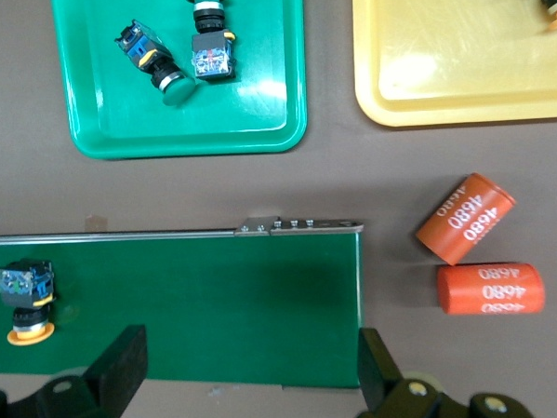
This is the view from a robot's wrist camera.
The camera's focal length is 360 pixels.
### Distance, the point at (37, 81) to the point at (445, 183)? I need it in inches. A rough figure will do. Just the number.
18

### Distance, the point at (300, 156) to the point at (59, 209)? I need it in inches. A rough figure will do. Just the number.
12

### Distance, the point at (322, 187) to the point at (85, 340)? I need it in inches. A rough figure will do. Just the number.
12

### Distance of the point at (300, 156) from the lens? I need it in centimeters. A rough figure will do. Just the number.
37

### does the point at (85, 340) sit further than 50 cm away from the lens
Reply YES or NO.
NO

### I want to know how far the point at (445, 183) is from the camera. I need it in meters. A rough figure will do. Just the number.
0.35

